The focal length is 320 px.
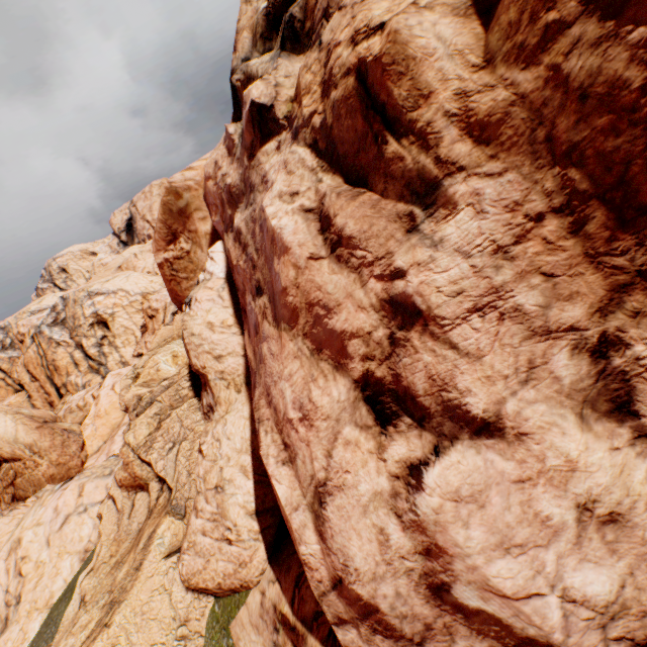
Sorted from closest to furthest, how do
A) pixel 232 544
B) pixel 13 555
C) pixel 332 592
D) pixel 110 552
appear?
pixel 332 592 < pixel 232 544 < pixel 110 552 < pixel 13 555

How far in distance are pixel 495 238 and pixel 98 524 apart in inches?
477

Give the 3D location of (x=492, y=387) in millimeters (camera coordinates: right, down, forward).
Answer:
(959, 364, 1832)

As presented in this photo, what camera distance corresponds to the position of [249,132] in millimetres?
4281

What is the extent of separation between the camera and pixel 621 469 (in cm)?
160

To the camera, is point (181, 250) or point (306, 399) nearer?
point (306, 399)

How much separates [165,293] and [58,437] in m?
13.0

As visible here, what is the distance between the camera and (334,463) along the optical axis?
244 centimetres

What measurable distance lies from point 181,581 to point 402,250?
564 centimetres

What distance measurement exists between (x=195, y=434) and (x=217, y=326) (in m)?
2.04

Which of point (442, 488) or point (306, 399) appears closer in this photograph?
point (442, 488)

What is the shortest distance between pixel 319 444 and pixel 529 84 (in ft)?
8.46

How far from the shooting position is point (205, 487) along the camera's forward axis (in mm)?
4504

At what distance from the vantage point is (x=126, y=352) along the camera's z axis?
3869 centimetres

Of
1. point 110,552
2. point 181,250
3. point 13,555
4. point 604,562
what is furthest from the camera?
point 13,555

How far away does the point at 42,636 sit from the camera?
24.2ft

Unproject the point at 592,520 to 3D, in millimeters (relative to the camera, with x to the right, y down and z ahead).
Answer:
(1359, 992, 1632)

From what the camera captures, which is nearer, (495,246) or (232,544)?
(495,246)

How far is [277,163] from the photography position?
3566 mm

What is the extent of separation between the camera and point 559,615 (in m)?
1.70

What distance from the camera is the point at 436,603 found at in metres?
2.02

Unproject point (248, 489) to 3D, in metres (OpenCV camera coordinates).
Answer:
(-0.99, 2.19, 4.25)

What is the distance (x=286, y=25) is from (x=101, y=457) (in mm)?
28370
